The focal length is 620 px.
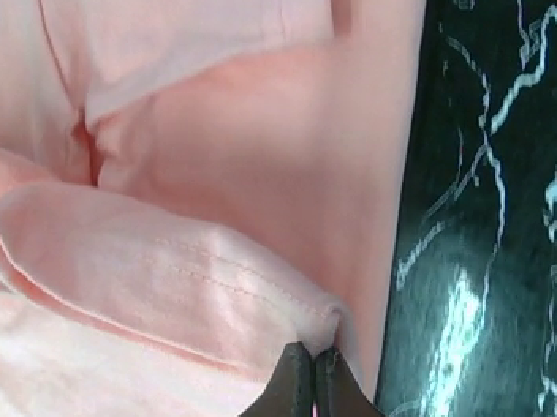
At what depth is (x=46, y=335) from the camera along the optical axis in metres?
0.219

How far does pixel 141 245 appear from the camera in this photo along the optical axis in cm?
16.3

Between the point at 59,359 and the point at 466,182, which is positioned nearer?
the point at 466,182

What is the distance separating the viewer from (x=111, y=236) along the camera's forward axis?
167 mm

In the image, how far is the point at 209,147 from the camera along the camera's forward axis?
207mm

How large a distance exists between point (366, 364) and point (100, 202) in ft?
0.360

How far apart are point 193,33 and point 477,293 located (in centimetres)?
12.4

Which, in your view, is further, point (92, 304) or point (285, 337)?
point (92, 304)

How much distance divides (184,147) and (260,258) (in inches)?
2.86

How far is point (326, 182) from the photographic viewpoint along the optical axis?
0.650 feet

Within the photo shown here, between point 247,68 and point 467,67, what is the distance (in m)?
0.067

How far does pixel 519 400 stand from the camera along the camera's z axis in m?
0.210

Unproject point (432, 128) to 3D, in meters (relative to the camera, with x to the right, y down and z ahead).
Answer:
(0.049, -0.025, 0.197)

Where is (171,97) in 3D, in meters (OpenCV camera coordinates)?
(-0.034, -0.035, 0.207)

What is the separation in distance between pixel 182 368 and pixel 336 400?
0.098 meters

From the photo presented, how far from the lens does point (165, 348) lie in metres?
0.172

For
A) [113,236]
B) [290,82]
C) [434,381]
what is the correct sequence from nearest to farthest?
[113,236], [290,82], [434,381]

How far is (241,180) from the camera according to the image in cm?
20.6

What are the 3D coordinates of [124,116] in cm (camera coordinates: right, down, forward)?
(-5.1, -3.0, 21.4)

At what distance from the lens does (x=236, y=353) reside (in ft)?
0.515

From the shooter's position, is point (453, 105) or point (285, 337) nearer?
point (285, 337)

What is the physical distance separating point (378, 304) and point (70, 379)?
11.5 cm

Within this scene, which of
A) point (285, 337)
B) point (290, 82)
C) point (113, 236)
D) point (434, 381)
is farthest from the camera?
point (434, 381)
